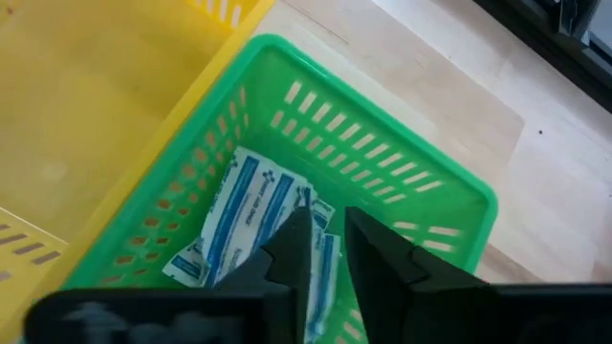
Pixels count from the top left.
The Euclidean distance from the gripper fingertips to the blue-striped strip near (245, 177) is 5.4 cm.
